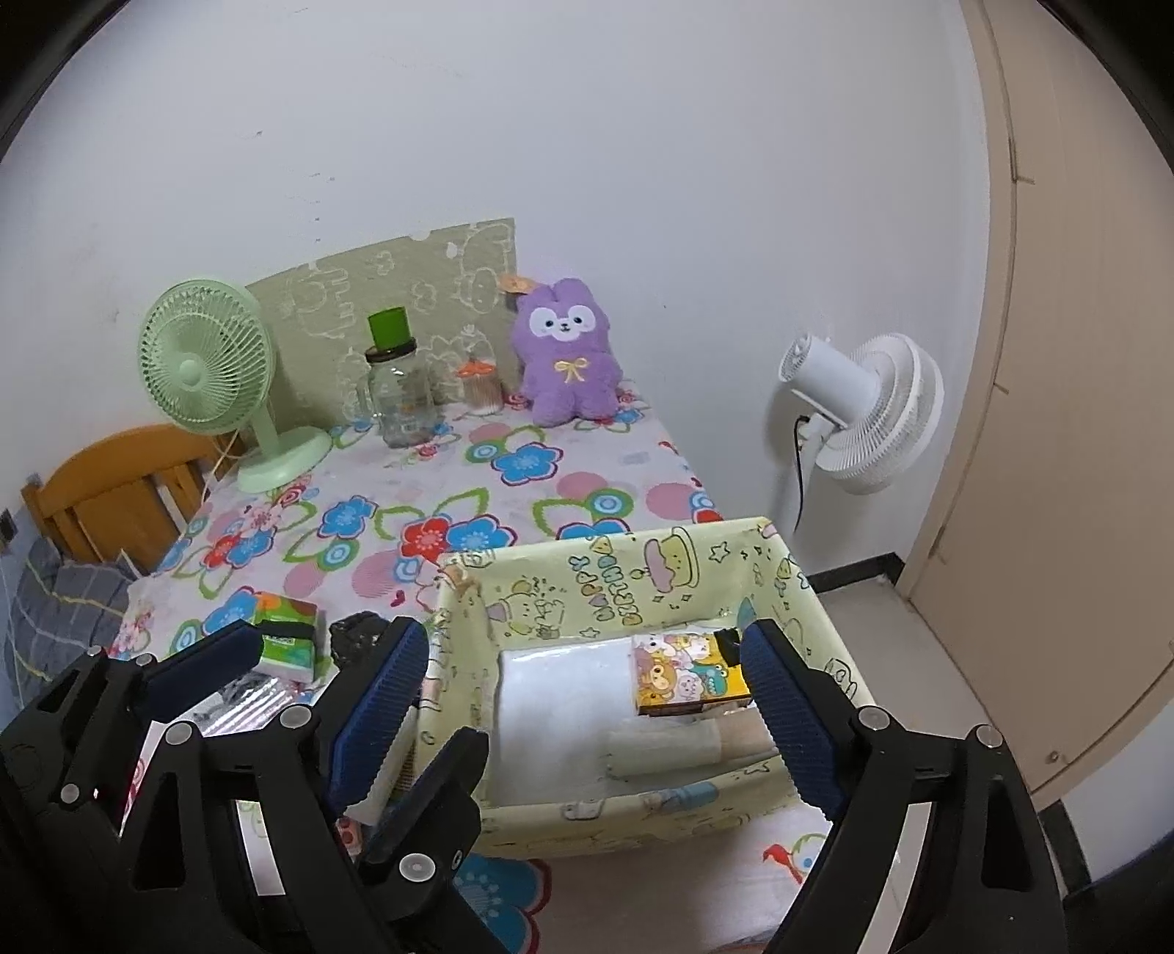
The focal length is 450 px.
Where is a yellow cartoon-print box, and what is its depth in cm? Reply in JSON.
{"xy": [715, 574], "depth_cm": 27.4}
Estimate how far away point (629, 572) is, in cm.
26.8
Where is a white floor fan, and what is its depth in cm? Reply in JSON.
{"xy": [874, 398], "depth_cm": 59.1}
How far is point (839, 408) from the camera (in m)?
0.622
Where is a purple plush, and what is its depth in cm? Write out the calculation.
Location: (572, 376)
Endpoints: (522, 361), (608, 344)
Size in the image = sqrt((608 - 522)^2 + (361 - 344)^2) = 88 px
Actual size: about 12.1 cm
Distance from the camera = focal length * actual size / size in the image = 450 * 12.1 / 88 = 61.9 cm
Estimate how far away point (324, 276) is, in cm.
55.2
